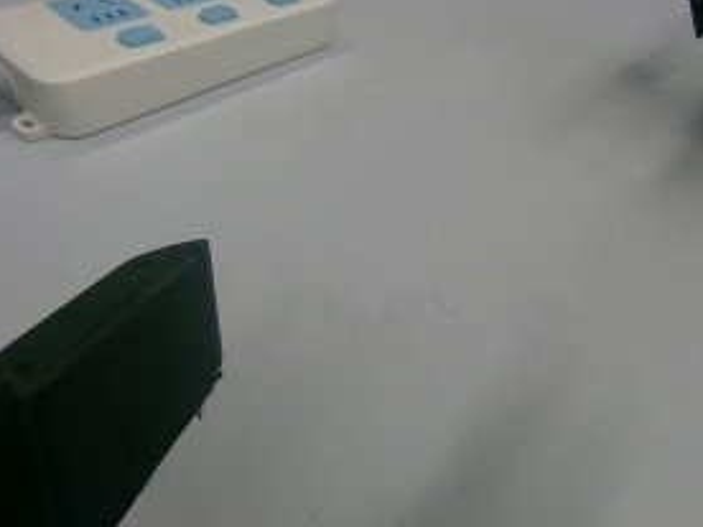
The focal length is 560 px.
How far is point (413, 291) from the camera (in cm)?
21.6
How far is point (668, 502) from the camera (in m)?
0.174
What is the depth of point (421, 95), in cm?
31.9
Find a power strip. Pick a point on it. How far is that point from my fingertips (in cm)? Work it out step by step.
Where the fingertips would meet: at (482, 258), depth: about 11.4 cm
Power strip: at (108, 52), depth: about 23.8 cm
Forward = object depth - fingertip depth = 23.8 - 11.4 = 12.4 cm
Right of the fingertips: about -15.2 cm
Down from the fingertips: about -8.1 cm
Straight-line distance = sqrt(forward^2 + right^2 + down^2) = sqrt(12.4^2 + (-15.2)^2 + (-8.1)^2) = 21.2 cm
